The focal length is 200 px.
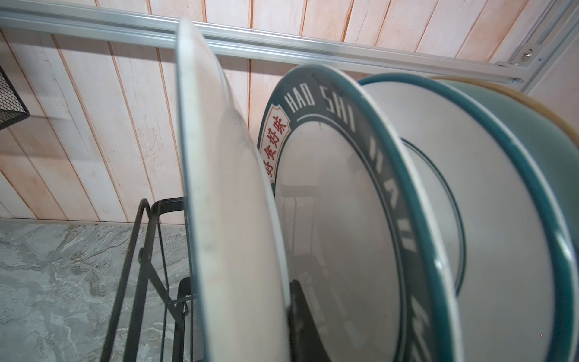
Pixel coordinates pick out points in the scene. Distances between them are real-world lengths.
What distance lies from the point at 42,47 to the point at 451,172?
50.5cm

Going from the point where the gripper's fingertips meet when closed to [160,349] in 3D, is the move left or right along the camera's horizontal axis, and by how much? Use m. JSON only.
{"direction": "left", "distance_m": 0.044}

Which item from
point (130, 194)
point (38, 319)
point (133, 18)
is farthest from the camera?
point (130, 194)

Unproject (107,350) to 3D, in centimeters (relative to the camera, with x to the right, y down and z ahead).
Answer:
(-8.2, 8.0, 9.9)

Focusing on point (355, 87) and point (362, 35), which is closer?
point (355, 87)

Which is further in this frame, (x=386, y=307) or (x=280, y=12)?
(x=280, y=12)

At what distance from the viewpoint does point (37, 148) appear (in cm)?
38.4

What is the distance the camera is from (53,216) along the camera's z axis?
47.6cm

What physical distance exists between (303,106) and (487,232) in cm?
10.3

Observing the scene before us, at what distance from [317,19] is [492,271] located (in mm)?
328

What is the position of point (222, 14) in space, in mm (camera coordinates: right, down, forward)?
(-75, -216, 286)

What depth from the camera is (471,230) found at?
0.306ft

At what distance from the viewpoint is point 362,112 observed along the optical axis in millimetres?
67

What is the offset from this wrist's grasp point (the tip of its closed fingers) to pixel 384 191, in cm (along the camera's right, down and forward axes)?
(3.7, -4.6, -2.8)

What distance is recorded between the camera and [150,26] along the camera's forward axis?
0.25m

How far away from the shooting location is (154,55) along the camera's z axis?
31.0 centimetres

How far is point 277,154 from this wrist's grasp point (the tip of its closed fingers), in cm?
11.5

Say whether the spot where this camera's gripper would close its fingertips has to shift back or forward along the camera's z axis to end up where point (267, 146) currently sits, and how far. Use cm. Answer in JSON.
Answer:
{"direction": "forward", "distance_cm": 9.9}

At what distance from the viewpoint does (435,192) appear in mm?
110

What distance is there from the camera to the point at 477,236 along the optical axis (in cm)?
9.0

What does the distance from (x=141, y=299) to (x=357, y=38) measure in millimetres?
392

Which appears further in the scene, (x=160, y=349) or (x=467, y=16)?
(x=467, y=16)

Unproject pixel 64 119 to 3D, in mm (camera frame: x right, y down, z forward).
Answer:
(-374, -97, 358)

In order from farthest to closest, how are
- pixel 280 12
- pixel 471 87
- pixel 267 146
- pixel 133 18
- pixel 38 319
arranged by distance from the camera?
pixel 38 319 → pixel 280 12 → pixel 133 18 → pixel 267 146 → pixel 471 87

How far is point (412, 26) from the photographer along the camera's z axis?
11.79 inches

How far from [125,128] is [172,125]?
0.09 m

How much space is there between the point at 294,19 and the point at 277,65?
0.06 meters
